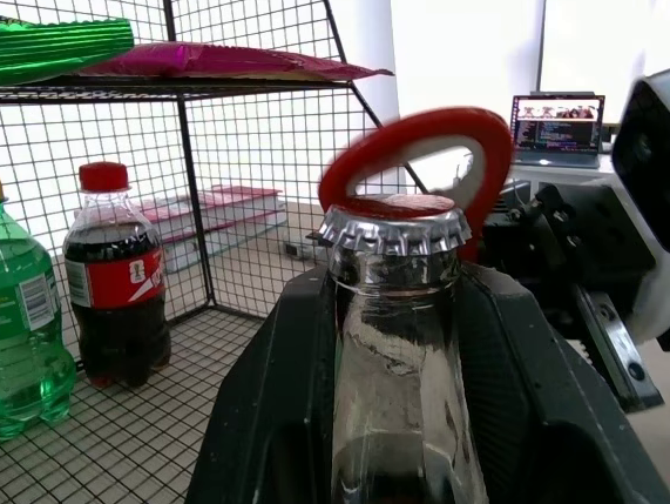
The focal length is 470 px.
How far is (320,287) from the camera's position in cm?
8.7

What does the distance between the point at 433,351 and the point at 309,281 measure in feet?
0.089

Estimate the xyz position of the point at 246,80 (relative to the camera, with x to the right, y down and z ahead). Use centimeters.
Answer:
(-4.2, -8.2, 22.2)

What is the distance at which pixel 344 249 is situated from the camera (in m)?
0.083

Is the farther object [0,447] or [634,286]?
[0,447]

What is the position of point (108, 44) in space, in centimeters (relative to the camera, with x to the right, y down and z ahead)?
(-7.4, -6.8, 15.3)

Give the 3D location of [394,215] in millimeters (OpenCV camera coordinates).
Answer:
(11, -6, 81)

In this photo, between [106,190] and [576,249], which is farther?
[106,190]

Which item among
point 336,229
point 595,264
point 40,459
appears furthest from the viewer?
point 40,459

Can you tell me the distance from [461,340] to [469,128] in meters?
0.039

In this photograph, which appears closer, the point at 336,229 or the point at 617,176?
the point at 336,229

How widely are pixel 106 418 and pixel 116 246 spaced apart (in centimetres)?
11.6

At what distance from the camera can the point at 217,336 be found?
0.414 m

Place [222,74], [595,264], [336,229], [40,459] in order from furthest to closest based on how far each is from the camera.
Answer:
[40,459], [222,74], [595,264], [336,229]

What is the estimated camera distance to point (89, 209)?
30.7cm

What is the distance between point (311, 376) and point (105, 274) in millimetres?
277

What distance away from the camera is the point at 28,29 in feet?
0.460

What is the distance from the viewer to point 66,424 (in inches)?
12.08

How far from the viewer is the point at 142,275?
31.4 cm

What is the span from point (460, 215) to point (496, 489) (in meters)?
0.044

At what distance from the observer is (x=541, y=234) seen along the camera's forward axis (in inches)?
6.23

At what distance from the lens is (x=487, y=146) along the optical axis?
87 mm

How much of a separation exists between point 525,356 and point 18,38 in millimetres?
163
